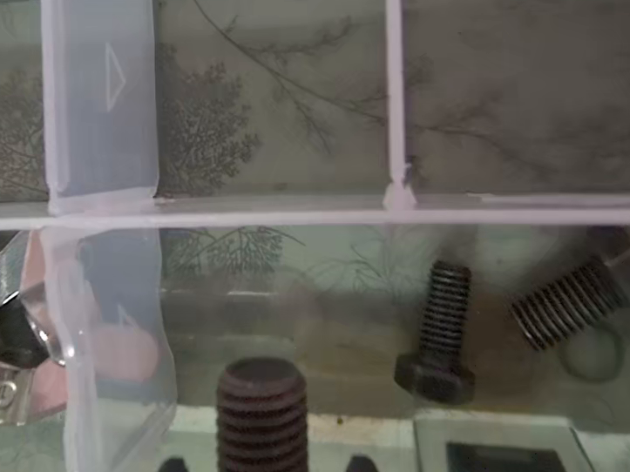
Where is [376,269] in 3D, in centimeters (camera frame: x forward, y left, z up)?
(17.1, -1.7, -0.8)

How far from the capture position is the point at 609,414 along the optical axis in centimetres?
16.7

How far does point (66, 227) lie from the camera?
0.121m

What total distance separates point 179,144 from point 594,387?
13.1cm

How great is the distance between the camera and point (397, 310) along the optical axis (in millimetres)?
172

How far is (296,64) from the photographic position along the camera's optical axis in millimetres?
168

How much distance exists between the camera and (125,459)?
14.8cm

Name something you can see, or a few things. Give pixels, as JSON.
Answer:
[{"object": "black screw", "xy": [263, 413]}]

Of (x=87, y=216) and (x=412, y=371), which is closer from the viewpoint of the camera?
(x=87, y=216)

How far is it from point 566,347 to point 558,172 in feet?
0.143

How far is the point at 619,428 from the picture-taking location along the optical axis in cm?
16.7

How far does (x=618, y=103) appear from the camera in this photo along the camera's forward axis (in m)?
0.157

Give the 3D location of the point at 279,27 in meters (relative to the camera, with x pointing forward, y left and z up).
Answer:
(0.167, 0.011, 0.058)

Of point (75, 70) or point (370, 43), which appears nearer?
point (75, 70)

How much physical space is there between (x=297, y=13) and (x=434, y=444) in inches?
4.53

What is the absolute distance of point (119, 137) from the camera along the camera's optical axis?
0.494 feet

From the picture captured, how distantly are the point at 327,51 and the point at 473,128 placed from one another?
1.80 inches

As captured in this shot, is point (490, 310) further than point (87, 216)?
Yes
